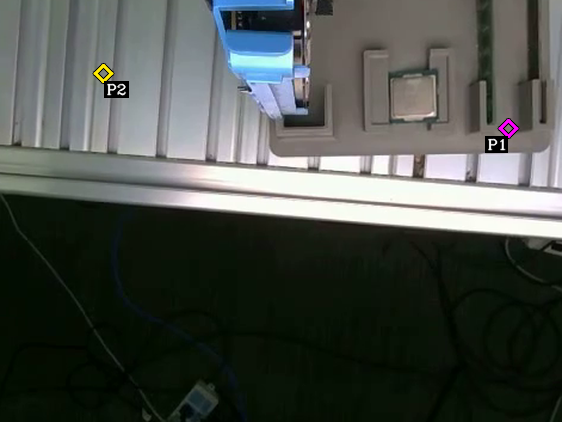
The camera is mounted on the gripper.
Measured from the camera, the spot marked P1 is 0.336 m away.
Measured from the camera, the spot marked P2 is 0.370 m away.
